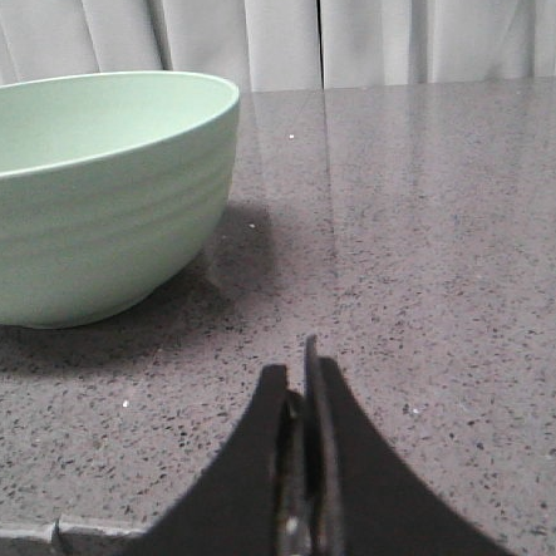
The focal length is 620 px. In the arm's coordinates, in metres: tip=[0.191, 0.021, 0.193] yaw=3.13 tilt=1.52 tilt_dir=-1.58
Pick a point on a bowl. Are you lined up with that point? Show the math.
Bowl: at (52, 198)
Spot straight below the gripper: below the image
Error right in the image ≈ -0.089 m
Error up in the image ≈ 0.118 m
Image right, in the arm's axes = (cos(yaw), sin(yaw)) = (cos(3.13), sin(3.13)) = (-1.000, 0.012)
Image up, in the arm's axes = (-sin(yaw), cos(yaw)) = (-0.012, -1.000)
Move = error right · image right + error up · image up = -0.089 · (-1.000, 0.012) + 0.118 · (-0.012, -1.000) = (0.088, -0.119) m
New position = tip + move = (0.191, 0.021) + (0.088, -0.119) = (0.279, -0.098) m
Distance to move = √(0.088² + (-0.119)²) = 0.148 m
Lined up (within 0.02 m)? 0.148 ≥ 0.02, so no
